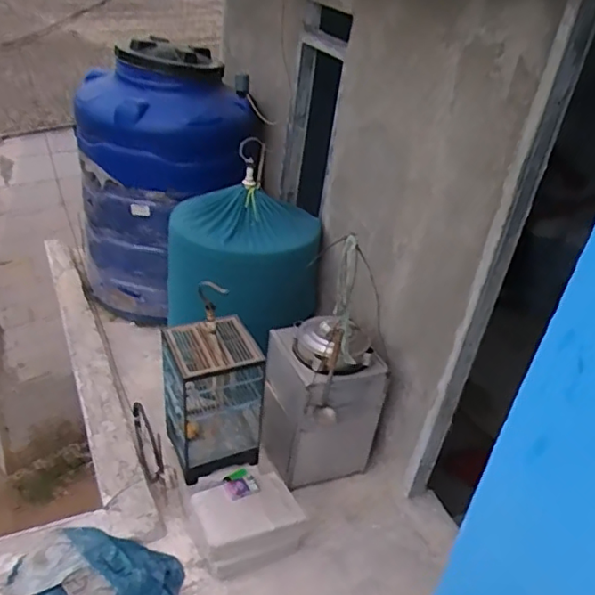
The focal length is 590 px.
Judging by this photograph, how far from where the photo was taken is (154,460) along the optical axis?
185.7 centimetres

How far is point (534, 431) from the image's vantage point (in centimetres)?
56.0

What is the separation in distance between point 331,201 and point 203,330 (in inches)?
32.48

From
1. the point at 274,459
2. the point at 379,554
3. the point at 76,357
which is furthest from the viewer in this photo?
the point at 76,357

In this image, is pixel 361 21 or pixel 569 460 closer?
pixel 569 460

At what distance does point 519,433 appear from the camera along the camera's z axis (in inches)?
22.77

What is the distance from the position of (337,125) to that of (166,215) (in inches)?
29.63

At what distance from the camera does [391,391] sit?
196.0 centimetres

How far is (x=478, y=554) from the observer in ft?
2.136

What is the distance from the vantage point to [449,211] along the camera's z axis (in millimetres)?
1730

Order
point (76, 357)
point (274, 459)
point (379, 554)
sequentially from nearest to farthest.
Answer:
point (379, 554) → point (274, 459) → point (76, 357)

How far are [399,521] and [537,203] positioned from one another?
108.5cm

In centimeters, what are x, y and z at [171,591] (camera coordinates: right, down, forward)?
(-33.1, 77.2, 154.8)

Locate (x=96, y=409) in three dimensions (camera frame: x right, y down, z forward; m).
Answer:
(-0.706, 0.393, 2.074)

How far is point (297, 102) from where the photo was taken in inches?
99.28

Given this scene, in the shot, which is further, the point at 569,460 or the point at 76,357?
the point at 76,357

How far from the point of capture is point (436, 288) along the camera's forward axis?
180.0 cm

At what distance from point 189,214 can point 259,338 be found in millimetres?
540

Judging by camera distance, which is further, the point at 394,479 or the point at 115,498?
the point at 394,479

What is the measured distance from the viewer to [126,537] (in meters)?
1.696

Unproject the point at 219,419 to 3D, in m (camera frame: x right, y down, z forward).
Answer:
(-0.236, 0.371, 1.788)

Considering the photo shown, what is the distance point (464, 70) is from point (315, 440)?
116.8 centimetres

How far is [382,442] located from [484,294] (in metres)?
0.728
